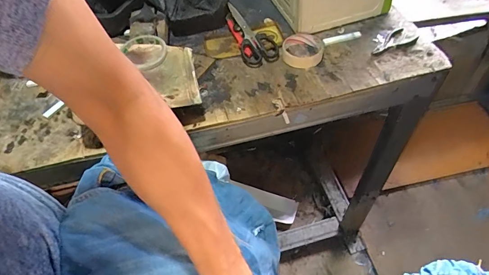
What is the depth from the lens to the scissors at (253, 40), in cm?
69.9
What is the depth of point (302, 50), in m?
0.648
